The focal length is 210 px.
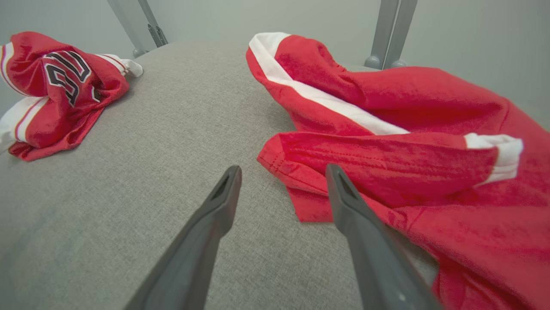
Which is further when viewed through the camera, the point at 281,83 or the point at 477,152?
the point at 281,83

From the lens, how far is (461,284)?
10.7 centimetres

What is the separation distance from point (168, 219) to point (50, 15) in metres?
0.82

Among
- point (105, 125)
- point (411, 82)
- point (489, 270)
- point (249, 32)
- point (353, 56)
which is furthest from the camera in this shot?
point (249, 32)

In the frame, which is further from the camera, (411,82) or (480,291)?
(411,82)

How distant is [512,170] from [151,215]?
24.7 centimetres

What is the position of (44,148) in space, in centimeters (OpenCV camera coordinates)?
(-29.9, -0.7, 26.1)

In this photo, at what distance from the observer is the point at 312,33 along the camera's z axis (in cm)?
60.5

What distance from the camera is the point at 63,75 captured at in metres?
0.26

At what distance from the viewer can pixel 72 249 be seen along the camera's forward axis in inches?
6.99

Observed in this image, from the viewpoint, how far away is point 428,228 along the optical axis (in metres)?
0.11

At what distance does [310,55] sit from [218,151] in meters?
0.12

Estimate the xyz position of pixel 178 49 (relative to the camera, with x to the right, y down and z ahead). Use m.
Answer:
(-0.199, -0.216, 0.432)

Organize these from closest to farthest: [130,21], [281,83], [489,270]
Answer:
[489,270], [281,83], [130,21]

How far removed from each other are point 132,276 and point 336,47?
65.4 cm

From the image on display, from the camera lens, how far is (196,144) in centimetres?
22.6

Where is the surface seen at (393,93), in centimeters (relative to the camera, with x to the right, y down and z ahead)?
(8.1, -4.1, 14.3)

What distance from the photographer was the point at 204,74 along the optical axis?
1.072 feet

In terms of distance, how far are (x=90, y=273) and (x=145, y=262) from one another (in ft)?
0.17

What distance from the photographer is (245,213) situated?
0.554 ft

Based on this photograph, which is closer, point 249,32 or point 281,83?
point 281,83

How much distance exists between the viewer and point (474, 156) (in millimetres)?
105

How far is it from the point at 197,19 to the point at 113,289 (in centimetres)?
94.3
